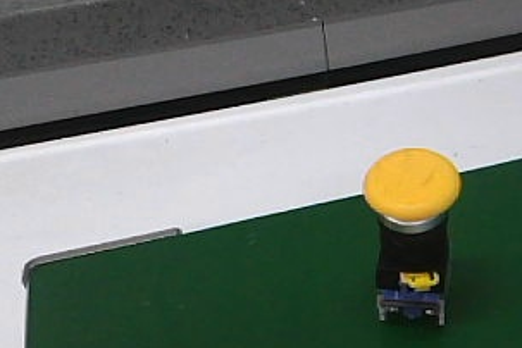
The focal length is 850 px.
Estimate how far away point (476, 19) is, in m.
0.589
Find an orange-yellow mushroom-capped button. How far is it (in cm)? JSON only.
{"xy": [412, 185], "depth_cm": 32.1}
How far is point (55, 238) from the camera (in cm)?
52.5
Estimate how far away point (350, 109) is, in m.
0.585
